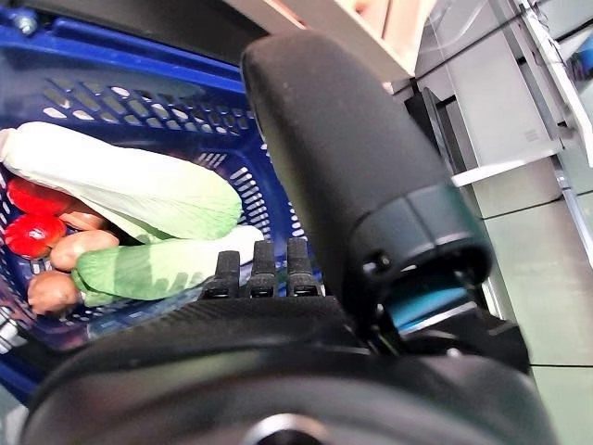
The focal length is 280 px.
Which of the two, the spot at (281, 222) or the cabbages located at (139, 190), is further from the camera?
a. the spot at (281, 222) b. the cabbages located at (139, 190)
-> a
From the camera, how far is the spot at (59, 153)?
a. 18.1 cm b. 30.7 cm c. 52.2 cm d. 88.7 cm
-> b
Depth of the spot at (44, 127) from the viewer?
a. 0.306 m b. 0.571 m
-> a
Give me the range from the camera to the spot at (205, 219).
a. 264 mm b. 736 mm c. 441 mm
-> c
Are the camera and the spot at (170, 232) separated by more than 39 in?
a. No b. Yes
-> a
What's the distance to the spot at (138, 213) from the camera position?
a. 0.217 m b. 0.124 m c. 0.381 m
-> c
